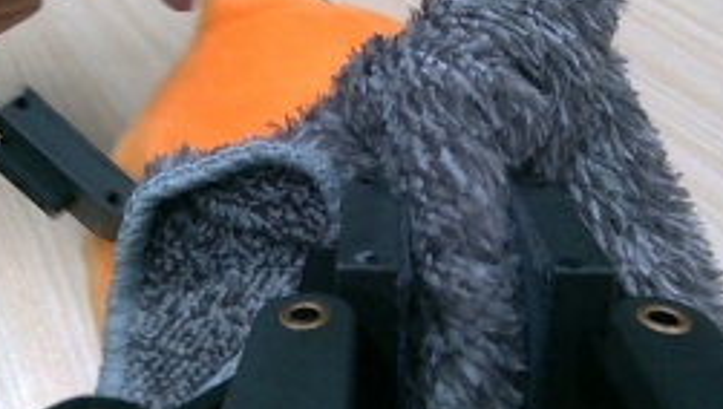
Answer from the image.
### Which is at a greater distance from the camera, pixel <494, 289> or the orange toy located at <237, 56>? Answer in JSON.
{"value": "orange toy located at <237, 56>"}

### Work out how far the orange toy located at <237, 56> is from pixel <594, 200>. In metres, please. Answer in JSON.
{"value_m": 0.089}

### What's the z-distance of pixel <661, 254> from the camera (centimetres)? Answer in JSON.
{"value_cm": 9.8}

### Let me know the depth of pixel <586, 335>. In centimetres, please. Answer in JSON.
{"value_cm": 7.1}

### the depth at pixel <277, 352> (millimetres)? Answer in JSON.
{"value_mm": 62}

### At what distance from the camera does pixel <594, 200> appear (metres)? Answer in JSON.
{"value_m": 0.096}

